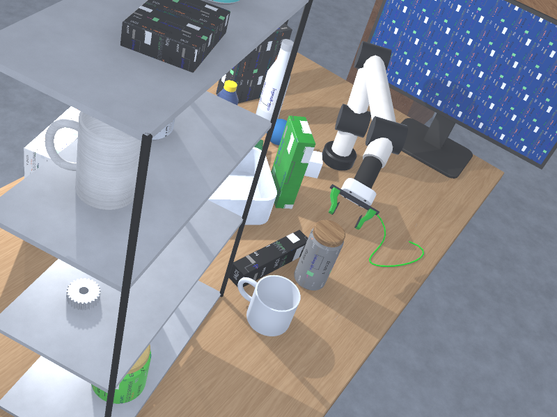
Tell me the distance from the camera to the box @ [292, 160]. Measure in metres.
Answer: 1.35 metres
How far is the mug @ [99, 161] from me, looking through this camera, in metres?
Answer: 0.69 metres
Estimate how far the box @ [292, 160] lies from the mug @ [99, 161] in the physical scene. Measure in metres.
Answer: 0.70 metres
Give me the depth of pixel [535, 222]. Measure in metres.
Answer: 2.73 metres
What's the depth to pixel [7, 48], in metres?
Answer: 0.57 metres
depth from camera for pixel [280, 324]
Measure in metres.
Answer: 1.17 metres
Give the depth of pixel [359, 311] relative to the camera. Measure in metres.
Answer: 1.29 metres
